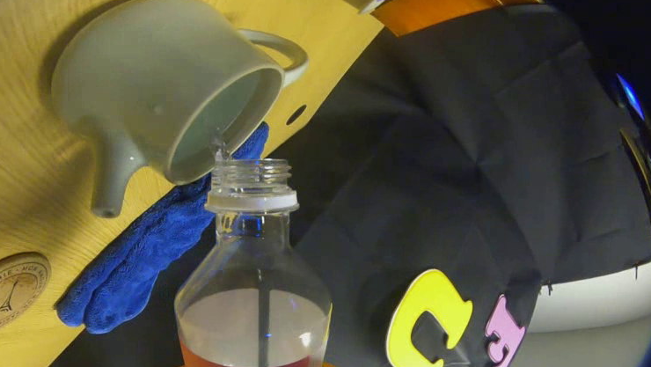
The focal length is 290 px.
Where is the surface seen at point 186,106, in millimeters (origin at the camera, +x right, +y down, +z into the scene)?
(-33, -24, 63)

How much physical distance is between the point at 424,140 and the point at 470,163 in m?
0.186

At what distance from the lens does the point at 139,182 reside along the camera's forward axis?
0.200m

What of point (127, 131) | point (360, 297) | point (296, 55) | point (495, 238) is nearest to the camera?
point (127, 131)

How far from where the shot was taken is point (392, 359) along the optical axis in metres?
0.561

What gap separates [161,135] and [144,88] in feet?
0.055

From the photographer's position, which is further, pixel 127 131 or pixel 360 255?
pixel 360 255

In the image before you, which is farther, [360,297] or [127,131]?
[360,297]

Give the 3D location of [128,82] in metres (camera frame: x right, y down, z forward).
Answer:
(-0.050, -0.036, 0.061)

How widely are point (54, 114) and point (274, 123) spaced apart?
396 mm

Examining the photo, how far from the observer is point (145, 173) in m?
0.199

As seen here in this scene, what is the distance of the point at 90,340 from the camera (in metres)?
0.283

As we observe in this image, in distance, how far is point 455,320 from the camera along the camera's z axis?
685 mm

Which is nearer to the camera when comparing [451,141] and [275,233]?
[275,233]

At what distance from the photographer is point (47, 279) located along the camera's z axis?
11.8 centimetres

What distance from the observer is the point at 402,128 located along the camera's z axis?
765 mm

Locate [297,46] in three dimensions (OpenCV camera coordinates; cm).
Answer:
(-0.8, -7.8, 12.4)

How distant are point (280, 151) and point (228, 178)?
1.904ft

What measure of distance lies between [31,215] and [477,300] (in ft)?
3.327

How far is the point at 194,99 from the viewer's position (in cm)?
6.3

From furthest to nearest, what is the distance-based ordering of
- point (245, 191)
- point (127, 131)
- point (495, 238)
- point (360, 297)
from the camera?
point (495, 238)
point (360, 297)
point (245, 191)
point (127, 131)

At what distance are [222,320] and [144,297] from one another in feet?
1.079

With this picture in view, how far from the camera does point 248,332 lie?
7.0 cm
